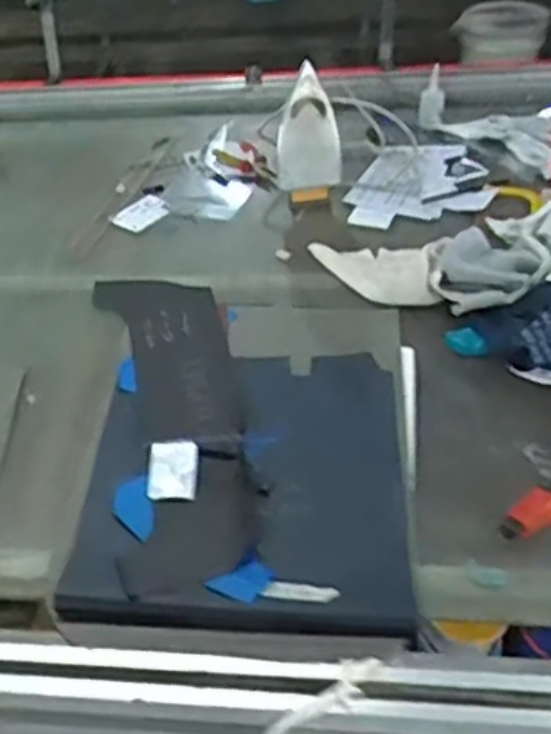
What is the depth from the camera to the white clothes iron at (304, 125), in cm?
151.2
